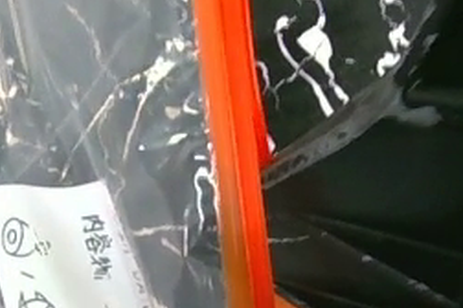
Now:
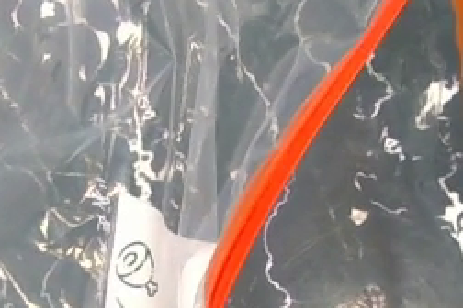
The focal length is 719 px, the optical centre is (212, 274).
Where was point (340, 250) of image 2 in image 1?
[160, 140]
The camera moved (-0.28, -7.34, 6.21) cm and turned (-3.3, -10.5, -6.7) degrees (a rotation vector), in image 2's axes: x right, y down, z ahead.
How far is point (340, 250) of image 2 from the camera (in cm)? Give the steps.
Match in image 1: (160, 140)
Lens distortion: small
Corrected for the turn = (160, 140) rotated by (3.3, 10.5, 6.7) degrees = (311, 98)
Disparity in y = 98 - 250 = -152 px
Pixels from centre = 98 - 274 = -176 px
Depth = (focal length * move down - pixels from centre * move ahead) / disparity = (719 * (-7.34) - (-176) * 6.21) / (-152) = (-5277.46 - (-1092.96)) / (-152) = -4184.5 / (-152) = 27.5 cm
